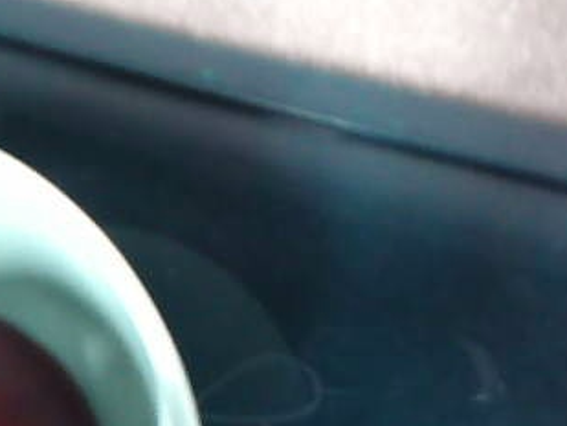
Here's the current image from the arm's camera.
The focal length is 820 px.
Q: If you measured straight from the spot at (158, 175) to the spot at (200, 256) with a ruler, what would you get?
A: 1.9 centimeters
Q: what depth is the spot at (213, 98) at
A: 17.1 centimeters
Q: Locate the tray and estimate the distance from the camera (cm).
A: (478, 357), 15.6 centimeters
